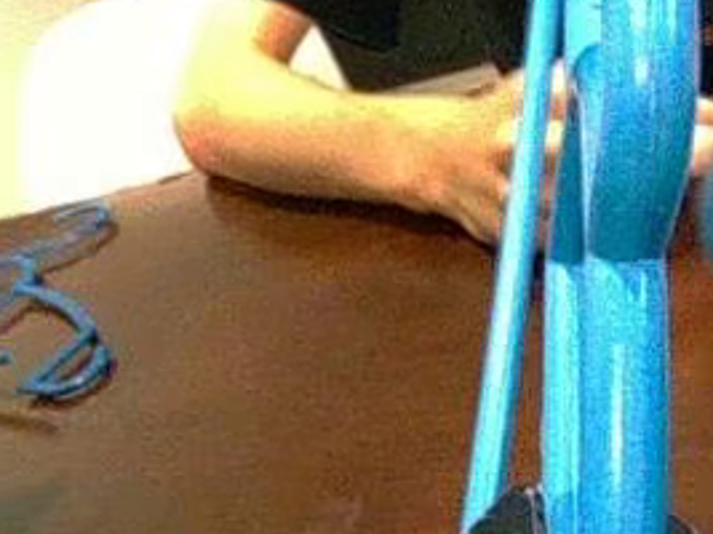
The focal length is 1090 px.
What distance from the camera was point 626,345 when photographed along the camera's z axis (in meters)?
0.073

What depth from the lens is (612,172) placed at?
2.92 inches

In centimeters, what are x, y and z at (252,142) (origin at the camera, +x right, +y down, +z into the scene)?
(-5.4, -6.6, 60.7)

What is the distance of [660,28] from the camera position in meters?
0.079

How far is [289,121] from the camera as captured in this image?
0.583 meters

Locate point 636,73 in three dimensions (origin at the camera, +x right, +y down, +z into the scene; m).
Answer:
(0.020, -0.014, 0.077)

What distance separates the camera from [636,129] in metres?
0.074

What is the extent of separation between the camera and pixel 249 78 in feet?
2.032

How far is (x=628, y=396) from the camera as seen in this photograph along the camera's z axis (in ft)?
0.238

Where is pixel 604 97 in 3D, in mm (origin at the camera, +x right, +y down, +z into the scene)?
(17, -12, 76)

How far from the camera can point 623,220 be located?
0.075 m

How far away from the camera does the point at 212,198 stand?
2.180ft
